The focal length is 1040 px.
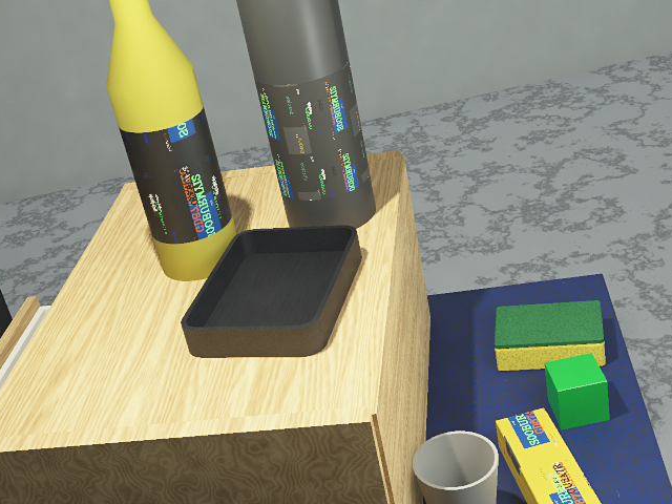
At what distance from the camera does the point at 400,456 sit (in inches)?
33.29

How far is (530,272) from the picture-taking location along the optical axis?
8.415ft

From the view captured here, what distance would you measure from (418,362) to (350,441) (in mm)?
307

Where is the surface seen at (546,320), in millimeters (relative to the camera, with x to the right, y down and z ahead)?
(226, 74, 1113)

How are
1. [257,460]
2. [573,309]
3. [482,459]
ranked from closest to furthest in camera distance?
[257,460]
[482,459]
[573,309]

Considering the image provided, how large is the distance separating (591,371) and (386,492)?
317 millimetres

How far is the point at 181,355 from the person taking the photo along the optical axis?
85.7 cm

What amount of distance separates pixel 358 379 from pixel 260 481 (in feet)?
0.343

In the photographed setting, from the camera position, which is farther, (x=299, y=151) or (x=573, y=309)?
(x=573, y=309)

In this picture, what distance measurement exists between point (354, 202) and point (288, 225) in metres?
0.080

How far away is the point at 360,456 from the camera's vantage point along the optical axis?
755mm

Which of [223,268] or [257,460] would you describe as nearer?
[257,460]

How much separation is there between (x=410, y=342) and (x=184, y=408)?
0.275m

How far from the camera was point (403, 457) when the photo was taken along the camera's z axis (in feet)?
2.833

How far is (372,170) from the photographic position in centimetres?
109.6

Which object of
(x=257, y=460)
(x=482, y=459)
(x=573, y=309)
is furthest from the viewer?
(x=573, y=309)

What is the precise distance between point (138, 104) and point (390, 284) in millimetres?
261

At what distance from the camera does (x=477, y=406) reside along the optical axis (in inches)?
41.99

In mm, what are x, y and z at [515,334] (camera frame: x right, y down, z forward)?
(190, 88, 1102)

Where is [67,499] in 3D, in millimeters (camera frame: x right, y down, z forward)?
(-206, 190, 806)

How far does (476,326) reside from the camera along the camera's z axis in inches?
46.91

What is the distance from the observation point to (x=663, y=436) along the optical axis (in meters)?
1.978
